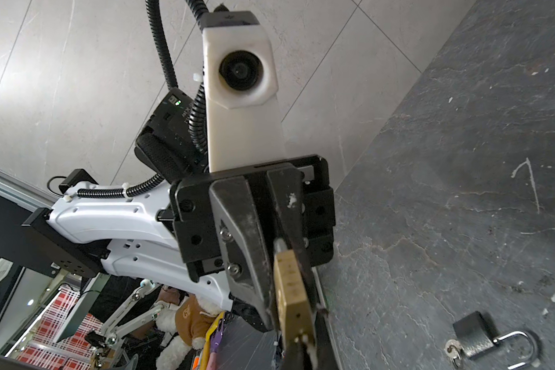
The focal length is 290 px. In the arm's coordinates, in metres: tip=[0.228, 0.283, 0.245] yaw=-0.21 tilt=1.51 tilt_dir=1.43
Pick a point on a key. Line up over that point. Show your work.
Key: at (309, 341)
Spot straight below the gripper: below the image
Error right in the image: about 0.007 m
Error up in the image: about 0.000 m
Image right, in the arm's axes = (cos(yaw), sin(yaw)) = (cos(-0.21), sin(-0.21)) = (0.978, -0.208)
Image up, in the arm's axes = (-sin(yaw), cos(yaw)) = (0.208, 0.978)
Move = error right * image right + error up * image up = 0.007 * (0.978, -0.208) + 0.000 * (0.208, 0.978) = (0.007, -0.001) m
Goal = tip + move = (0.228, 0.283) + (0.007, -0.001) = (0.235, 0.282) m
Distance to move = sqrt(0.007^2 + (-0.001)^2) = 0.007 m
Lined up before moving (within 0.02 m)? 0.007 < 0.02, so yes
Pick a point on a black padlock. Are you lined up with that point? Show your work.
Black padlock: at (473, 339)
Spot straight below the gripper: below the image
Error right in the image: about -0.023 m
Error up in the image: about 0.106 m
Image right, in the arm's axes = (cos(yaw), sin(yaw)) = (cos(-0.21), sin(-0.21)) = (0.978, -0.208)
Image up, in the arm's axes = (-sin(yaw), cos(yaw)) = (0.208, 0.978)
Move = error right * image right + error up * image up = -0.023 * (0.978, -0.208) + 0.106 * (0.208, 0.978) = (0.000, 0.108) m
Goal = tip + move = (0.228, 0.283) + (0.000, 0.108) = (0.228, 0.391) m
Distance to move = sqrt(0.000^2 + 0.108^2) = 0.108 m
Lined up (within 0.02 m)? 0.108 >= 0.02, so no
